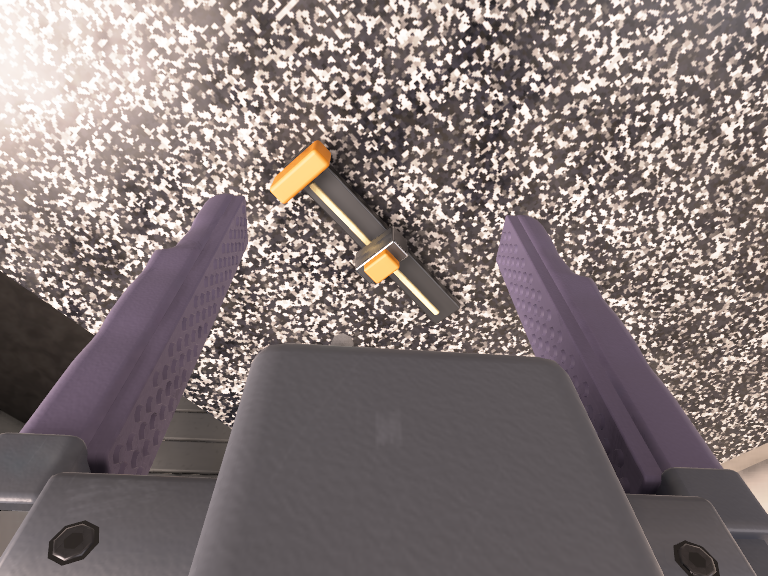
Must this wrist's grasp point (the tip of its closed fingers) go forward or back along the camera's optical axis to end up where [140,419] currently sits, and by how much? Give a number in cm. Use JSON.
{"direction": "back", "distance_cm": 8.1}

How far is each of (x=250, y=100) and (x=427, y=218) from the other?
15.1cm

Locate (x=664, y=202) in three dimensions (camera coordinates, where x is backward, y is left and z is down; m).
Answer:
(-0.398, -0.214, -0.065)

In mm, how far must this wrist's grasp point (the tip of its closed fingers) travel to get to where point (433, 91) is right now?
219

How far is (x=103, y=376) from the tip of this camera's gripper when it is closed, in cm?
9.7

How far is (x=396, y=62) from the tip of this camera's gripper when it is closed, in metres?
0.216

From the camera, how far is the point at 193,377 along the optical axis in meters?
0.481

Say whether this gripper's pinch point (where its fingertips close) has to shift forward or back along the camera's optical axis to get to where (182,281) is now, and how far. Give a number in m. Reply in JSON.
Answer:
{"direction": "back", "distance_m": 0.052}

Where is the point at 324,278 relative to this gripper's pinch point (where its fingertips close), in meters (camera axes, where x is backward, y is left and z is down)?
(-0.260, 0.046, 0.011)

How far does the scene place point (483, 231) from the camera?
40.8cm

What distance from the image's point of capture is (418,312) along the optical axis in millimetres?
447

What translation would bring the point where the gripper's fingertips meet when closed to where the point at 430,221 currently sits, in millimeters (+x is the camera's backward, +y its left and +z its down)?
(-235, -38, -32)

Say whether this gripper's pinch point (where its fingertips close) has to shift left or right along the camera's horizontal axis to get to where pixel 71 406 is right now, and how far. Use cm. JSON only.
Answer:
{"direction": "left", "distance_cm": 4.7}

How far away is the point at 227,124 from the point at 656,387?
33.3cm

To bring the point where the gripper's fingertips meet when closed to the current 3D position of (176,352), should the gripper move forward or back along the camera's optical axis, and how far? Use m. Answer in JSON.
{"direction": "back", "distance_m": 0.063}

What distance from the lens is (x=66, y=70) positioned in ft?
1.112

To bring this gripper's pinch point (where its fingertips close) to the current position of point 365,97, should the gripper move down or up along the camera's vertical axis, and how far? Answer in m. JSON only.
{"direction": "up", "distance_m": 0.110}

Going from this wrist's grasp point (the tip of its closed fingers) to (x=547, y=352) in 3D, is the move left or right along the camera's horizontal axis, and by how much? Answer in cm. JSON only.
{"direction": "right", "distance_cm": 4.1}

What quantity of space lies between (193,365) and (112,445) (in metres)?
0.039

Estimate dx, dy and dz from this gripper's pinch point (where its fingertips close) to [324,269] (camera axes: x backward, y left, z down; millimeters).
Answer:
(-255, 45, 4)
